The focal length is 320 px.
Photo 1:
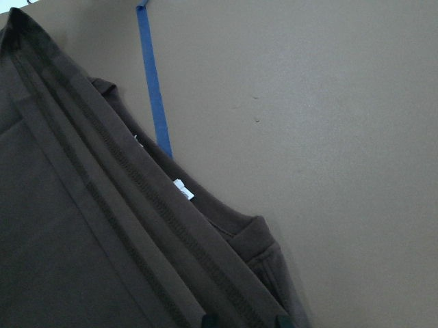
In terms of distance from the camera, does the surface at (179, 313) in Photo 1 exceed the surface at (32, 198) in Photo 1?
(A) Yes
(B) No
(B)

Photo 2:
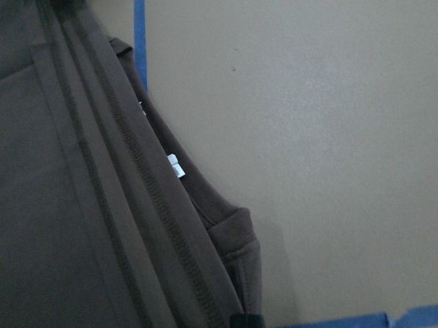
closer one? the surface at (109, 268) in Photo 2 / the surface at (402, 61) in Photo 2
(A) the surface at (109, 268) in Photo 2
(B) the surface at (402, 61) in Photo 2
(A)

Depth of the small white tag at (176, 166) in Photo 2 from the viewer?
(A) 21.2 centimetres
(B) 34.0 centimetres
(A)

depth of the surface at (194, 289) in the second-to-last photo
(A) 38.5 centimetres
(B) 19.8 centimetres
(B)

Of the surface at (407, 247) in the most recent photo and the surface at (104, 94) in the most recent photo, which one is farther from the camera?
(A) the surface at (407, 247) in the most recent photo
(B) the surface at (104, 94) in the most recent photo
(B)

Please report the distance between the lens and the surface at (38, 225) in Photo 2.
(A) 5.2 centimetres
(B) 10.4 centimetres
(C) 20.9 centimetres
(C)

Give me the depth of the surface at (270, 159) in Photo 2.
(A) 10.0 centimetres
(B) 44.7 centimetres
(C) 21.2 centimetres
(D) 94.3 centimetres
(C)

